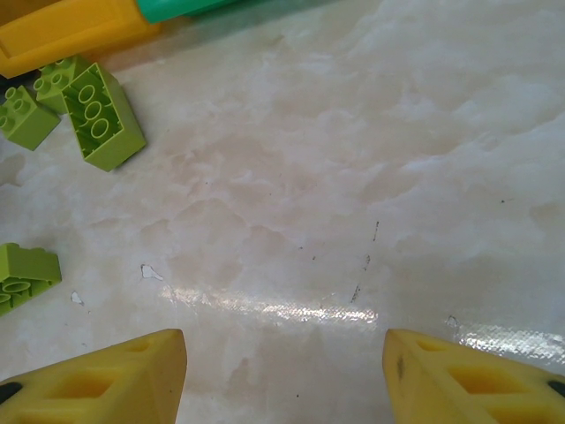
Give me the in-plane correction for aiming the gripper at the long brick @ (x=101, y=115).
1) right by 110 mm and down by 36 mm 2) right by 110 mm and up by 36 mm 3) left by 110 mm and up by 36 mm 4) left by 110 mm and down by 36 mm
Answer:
3
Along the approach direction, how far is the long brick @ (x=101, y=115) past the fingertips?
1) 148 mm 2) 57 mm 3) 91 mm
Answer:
1
